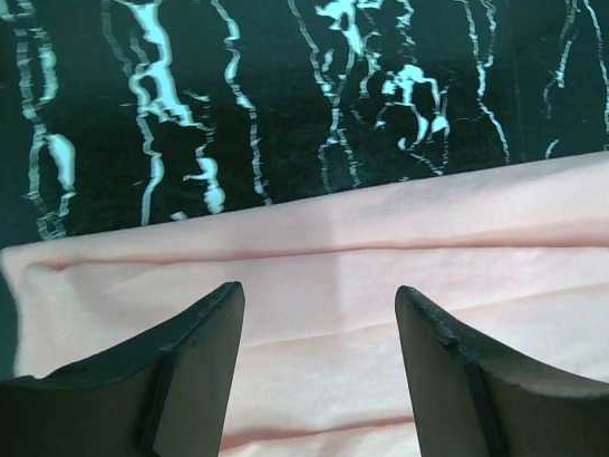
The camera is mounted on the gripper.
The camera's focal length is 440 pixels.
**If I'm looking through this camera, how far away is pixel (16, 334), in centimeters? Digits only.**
21.5

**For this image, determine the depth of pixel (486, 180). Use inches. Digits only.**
9.4

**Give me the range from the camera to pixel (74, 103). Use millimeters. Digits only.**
218

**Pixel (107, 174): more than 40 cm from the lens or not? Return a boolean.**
false

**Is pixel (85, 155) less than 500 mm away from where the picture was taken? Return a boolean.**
true

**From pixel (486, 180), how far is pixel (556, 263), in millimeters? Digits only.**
63

